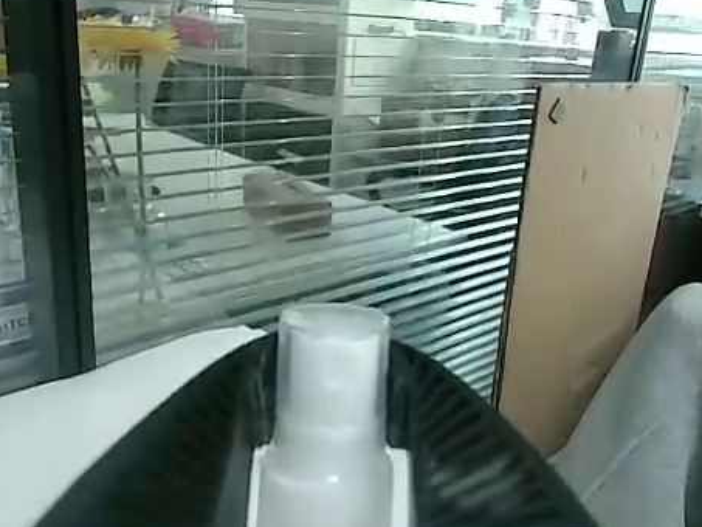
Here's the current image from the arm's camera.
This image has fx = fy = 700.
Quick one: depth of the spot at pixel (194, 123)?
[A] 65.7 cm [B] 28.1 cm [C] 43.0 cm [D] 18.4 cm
A
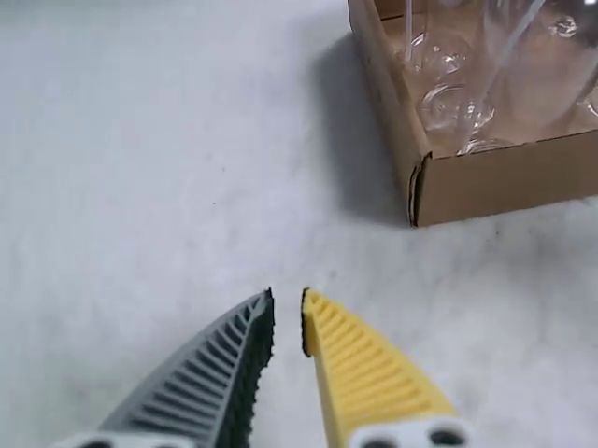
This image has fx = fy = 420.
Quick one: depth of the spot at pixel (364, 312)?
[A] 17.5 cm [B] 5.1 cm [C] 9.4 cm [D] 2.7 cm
A
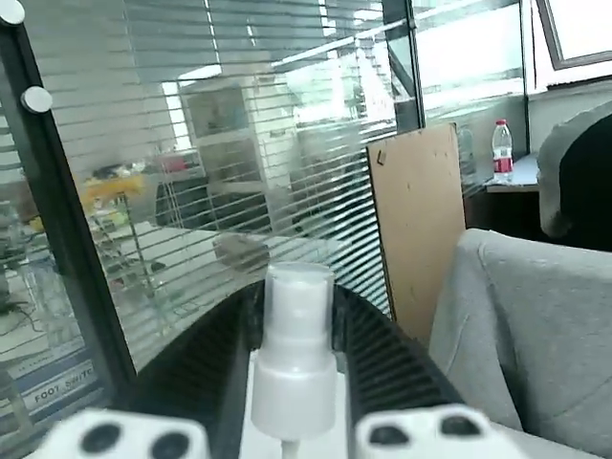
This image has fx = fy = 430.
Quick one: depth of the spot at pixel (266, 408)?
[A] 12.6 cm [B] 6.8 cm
A
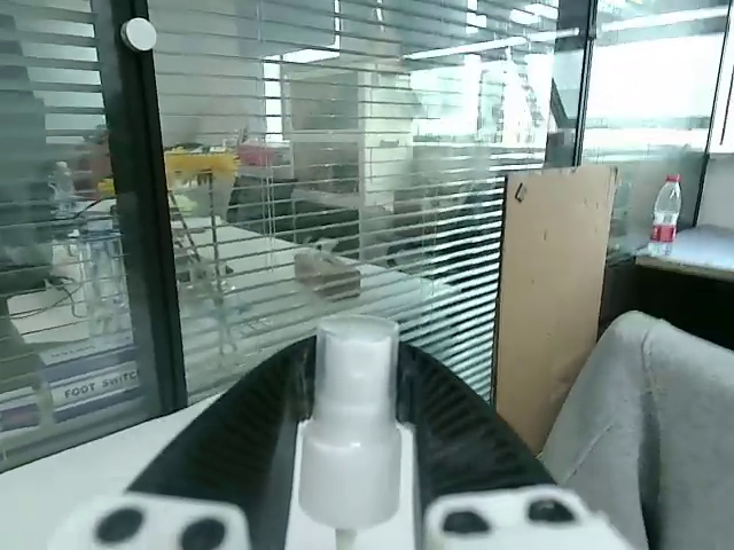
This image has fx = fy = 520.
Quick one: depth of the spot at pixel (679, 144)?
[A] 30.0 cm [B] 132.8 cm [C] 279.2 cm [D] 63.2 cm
B
